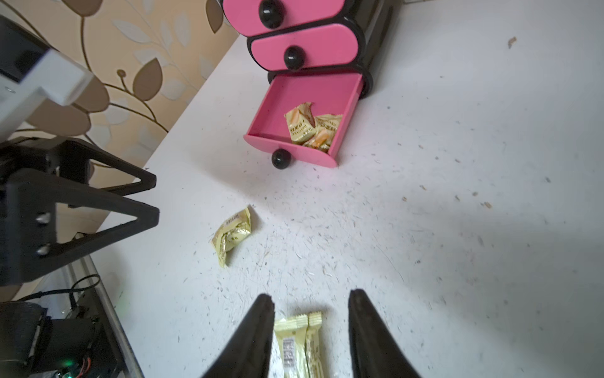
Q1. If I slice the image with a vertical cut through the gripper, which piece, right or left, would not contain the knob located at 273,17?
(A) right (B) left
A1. A

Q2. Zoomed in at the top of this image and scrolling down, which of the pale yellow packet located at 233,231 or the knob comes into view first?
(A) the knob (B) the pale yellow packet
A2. A

